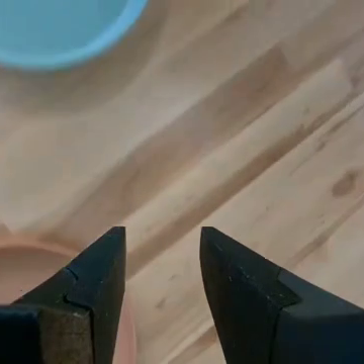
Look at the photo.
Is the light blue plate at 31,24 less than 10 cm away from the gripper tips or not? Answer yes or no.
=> No
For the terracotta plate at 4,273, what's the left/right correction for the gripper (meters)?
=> Left by 0.114 m
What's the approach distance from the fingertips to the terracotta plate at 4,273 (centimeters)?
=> About 11.7 cm
